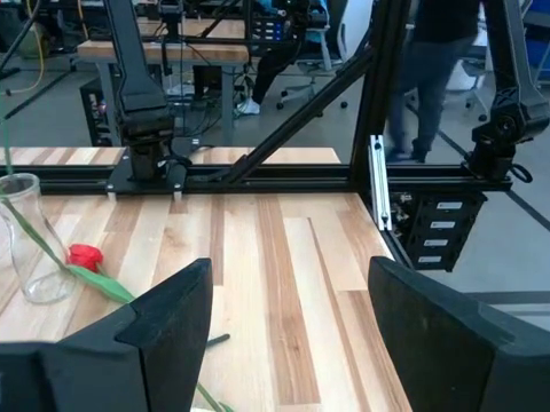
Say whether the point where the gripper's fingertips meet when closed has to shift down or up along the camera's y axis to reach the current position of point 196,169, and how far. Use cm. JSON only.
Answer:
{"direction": "up", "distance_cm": 8.4}

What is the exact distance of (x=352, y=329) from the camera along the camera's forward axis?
40.6 centimetres

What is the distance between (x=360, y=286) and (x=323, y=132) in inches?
100.47

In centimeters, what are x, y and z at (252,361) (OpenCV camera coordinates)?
(-2.3, 15.4, 36.5)

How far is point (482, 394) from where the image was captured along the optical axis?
0.203 feet

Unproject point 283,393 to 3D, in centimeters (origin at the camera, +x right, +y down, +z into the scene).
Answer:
(0.8, 17.3, 33.9)

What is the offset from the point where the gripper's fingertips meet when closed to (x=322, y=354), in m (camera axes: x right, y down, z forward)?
(0.042, 0.131, 0.267)

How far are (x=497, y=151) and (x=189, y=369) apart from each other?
701 mm

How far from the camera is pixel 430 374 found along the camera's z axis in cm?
7.7

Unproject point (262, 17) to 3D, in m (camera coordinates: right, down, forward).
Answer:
(-0.066, -0.991, 1.950)

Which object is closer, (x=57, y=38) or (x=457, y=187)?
(x=457, y=187)

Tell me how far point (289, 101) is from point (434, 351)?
348.2 cm

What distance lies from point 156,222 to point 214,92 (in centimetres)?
249.0

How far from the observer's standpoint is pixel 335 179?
2.154 feet

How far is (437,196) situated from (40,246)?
1.997 feet

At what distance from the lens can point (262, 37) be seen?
6.358 feet

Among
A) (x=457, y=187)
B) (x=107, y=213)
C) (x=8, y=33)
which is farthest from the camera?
(x=8, y=33)

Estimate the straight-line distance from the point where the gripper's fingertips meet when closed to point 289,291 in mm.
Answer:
348

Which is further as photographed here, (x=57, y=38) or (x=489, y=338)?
(x=57, y=38)

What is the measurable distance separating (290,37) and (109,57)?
0.88 meters

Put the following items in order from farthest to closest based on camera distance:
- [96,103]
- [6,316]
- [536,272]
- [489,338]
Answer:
[96,103] → [536,272] → [6,316] → [489,338]

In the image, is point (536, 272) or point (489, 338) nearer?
point (489, 338)

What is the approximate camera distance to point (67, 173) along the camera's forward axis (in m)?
0.63

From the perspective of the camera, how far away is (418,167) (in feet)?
2.29

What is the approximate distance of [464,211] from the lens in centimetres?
68.2

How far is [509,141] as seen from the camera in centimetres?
62.0

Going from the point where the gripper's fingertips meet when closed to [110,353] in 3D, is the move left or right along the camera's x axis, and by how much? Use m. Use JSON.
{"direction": "left", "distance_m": 0.030}
